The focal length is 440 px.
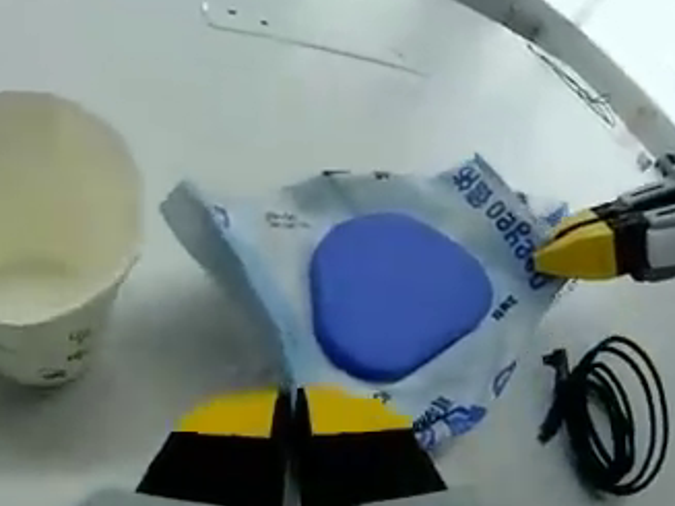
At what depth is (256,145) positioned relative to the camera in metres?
0.26

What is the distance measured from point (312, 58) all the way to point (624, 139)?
4.087ft

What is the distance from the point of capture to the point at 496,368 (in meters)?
0.19

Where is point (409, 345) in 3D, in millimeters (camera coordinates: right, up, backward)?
(29, -37, -172)

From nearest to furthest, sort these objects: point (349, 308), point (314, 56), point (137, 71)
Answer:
1. point (349, 308)
2. point (137, 71)
3. point (314, 56)

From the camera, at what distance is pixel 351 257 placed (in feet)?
0.60

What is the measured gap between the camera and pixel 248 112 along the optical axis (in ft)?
0.91

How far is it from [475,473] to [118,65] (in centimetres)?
32.1

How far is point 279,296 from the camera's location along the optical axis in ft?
0.48

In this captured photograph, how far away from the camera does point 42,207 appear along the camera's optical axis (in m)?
0.12

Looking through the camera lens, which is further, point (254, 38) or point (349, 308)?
point (254, 38)

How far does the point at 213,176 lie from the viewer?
8.92 inches

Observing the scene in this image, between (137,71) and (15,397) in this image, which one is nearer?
(15,397)

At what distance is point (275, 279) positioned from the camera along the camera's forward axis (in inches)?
5.97

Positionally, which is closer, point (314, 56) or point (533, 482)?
point (533, 482)

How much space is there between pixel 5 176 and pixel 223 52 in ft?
0.83

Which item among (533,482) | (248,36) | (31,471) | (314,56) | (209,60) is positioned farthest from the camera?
(314,56)

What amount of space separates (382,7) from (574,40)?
7.215 feet

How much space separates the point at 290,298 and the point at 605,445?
0.26 meters

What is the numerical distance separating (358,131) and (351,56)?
0.14 meters

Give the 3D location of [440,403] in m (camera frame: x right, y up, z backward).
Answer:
(0.043, -0.063, -0.170)

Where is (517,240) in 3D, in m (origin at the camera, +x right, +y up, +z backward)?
(0.102, 0.005, -0.234)

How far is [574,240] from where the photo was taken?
0.20 metres
